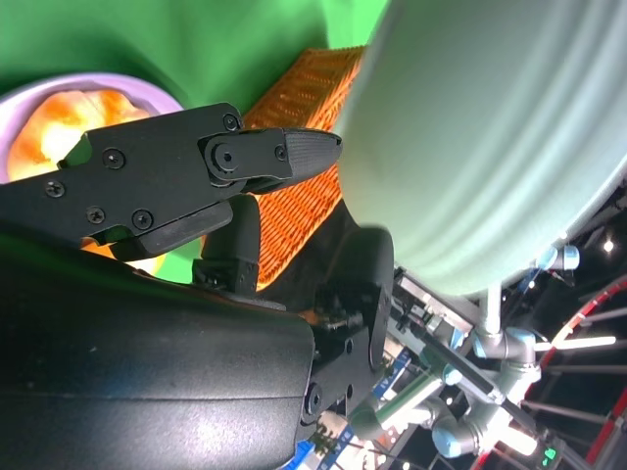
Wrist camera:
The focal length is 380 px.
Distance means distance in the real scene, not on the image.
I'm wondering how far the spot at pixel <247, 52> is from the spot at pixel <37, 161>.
0.21 m.
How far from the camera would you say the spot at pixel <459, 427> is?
1.52 m.
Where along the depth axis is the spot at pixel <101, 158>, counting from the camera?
0.07 m.
